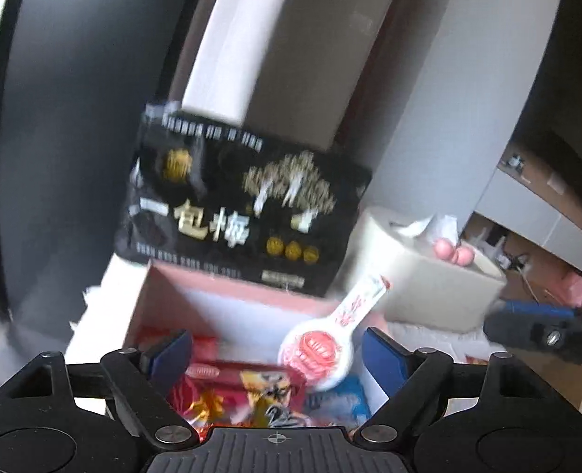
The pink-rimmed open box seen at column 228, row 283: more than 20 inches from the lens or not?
No.
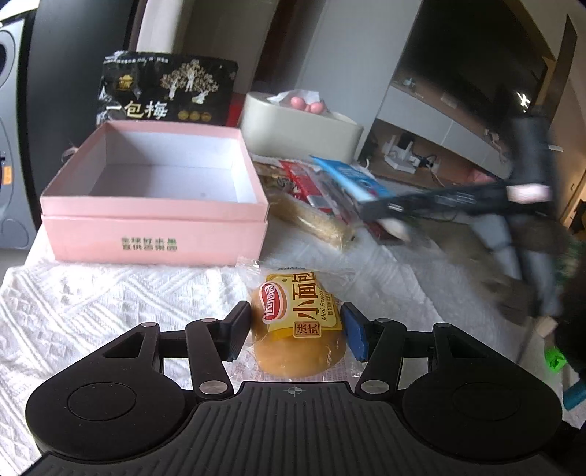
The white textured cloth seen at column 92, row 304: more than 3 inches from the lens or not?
Yes.
